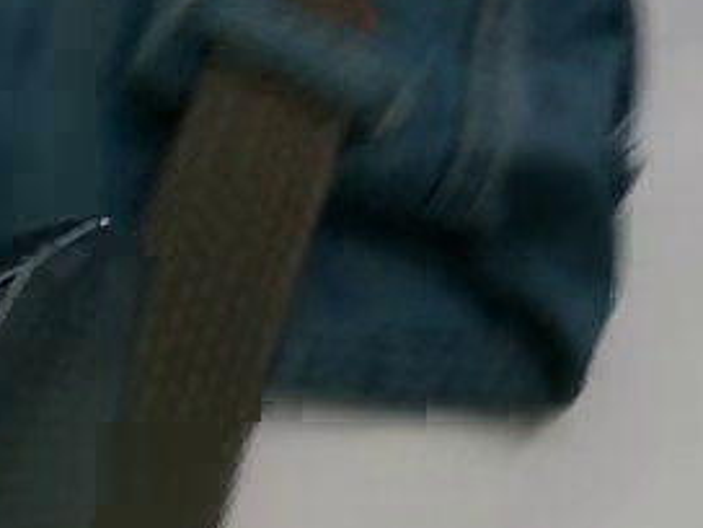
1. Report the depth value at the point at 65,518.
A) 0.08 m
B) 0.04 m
A) 0.08 m
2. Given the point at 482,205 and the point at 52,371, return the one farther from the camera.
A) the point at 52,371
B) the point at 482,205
B) the point at 482,205
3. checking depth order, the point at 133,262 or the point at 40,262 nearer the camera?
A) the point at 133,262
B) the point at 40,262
B) the point at 40,262
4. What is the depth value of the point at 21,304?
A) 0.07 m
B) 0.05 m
A) 0.07 m
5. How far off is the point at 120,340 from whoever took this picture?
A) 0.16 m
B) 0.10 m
B) 0.10 m
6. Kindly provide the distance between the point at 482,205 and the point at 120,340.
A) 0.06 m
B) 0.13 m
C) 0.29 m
B) 0.13 m
